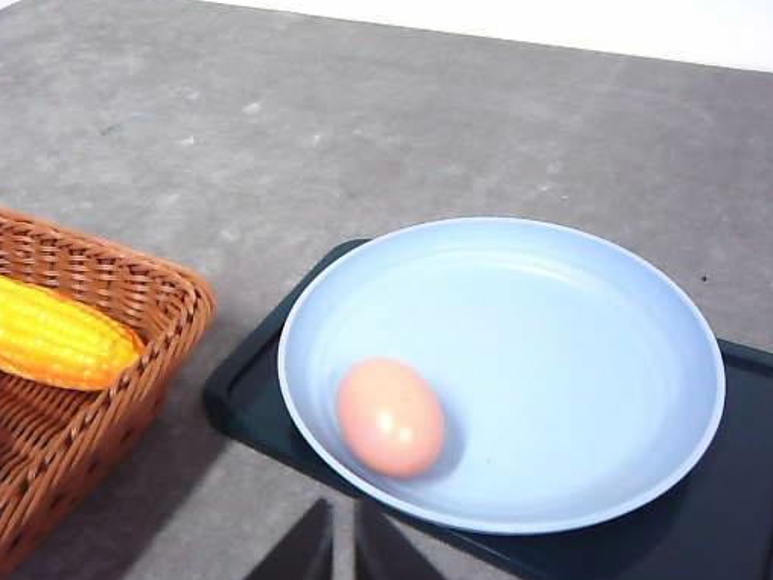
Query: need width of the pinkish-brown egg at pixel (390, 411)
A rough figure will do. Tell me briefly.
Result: 0.05 meters or so.
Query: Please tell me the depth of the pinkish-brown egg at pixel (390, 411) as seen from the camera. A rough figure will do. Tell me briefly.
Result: 0.28 meters or so.
